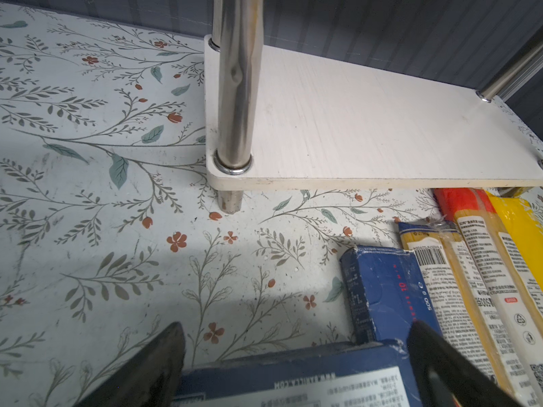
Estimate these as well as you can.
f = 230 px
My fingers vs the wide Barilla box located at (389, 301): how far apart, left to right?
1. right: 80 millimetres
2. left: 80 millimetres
1. right: 80 millimetres
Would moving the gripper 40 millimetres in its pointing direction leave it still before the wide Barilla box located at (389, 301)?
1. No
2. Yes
2. Yes
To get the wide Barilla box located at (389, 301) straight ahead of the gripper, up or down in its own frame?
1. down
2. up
1. down
